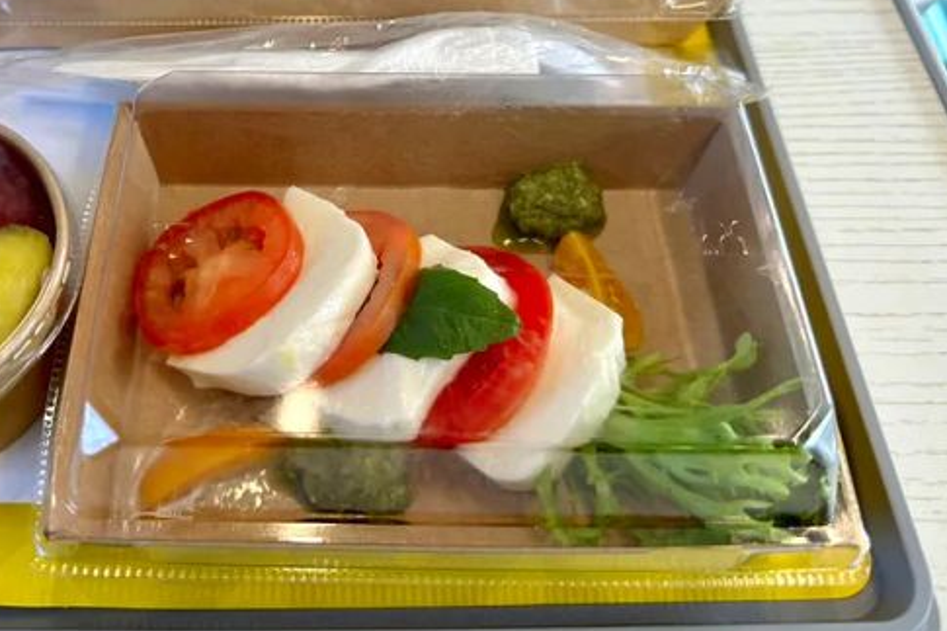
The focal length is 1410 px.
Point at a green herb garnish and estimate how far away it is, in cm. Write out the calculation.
Position in the image: (688, 463)
Edge pixels: (535, 487), (809, 452)
Size in the image = √((809 - 535)² + (487 - 452)²) = 276 px
Real size ≈ 5.9 cm
Distance from the camera = focal length × real size / size in the image = 1410 × 5.9 / 276 = 30.1 cm
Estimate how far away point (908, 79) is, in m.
0.396
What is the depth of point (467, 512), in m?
0.307
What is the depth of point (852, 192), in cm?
37.2
